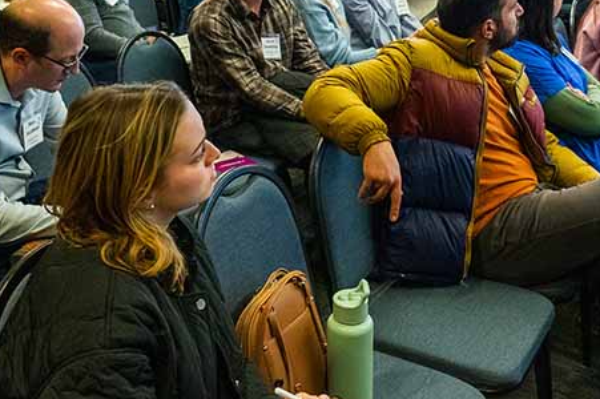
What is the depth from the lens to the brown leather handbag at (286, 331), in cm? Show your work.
Edges: (278, 269), (316, 394)
Real span across the view ≈ 24.1 cm
Span in the image = √((316 - 278)² + (394 - 269)²) = 131 px
Focal length ≈ 750 px
Depth = focal length · real span / span in the image = 750 · 24.1 / 131 = 138.0 cm
